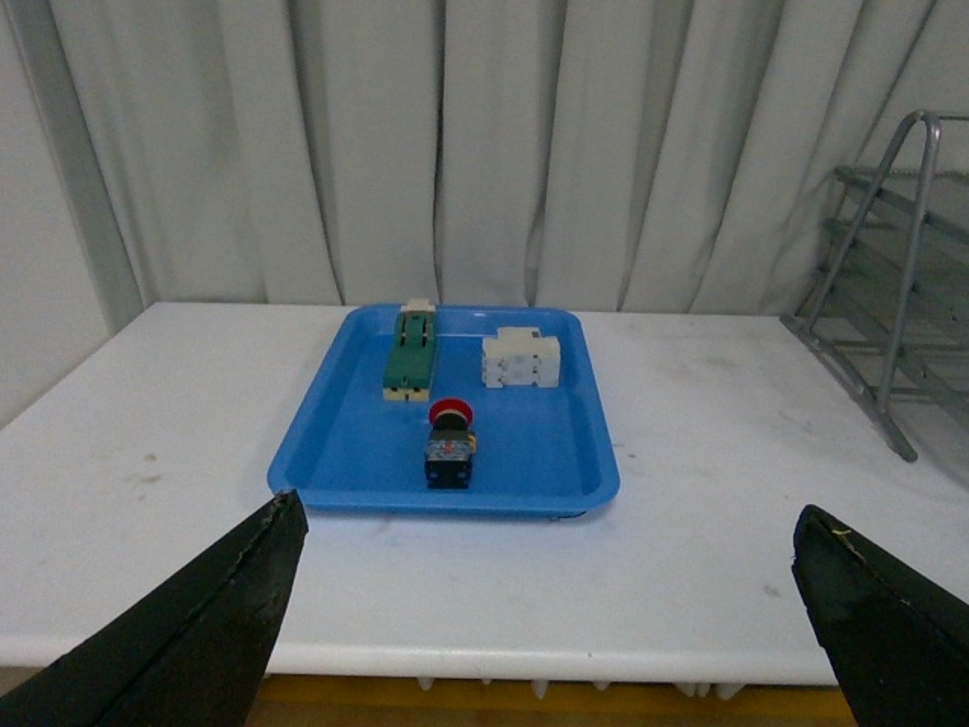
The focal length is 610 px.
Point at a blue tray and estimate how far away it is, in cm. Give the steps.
Location: (352, 450)
Endpoints: (302, 405), (602, 414)
Size in the image = sqrt((602 - 302)^2 + (414 - 405)^2) = 300 px
Physical size ≈ 26.2 cm
Depth = focal length * physical size / size in the image = 610 * 26.2 / 300 = 53.3 cm
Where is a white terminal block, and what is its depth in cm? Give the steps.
Location: (520, 356)
Endpoints: (483, 357), (559, 357)
Size in the image = 559 - 483 = 76 px
Physical size ≈ 7.5 cm
Depth = focal length * physical size / size in the image = 610 * 7.5 / 76 = 60.2 cm
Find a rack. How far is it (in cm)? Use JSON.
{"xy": [897, 280], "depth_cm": 56.6}
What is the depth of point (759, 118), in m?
0.610
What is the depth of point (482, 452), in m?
0.527
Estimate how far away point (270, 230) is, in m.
0.707
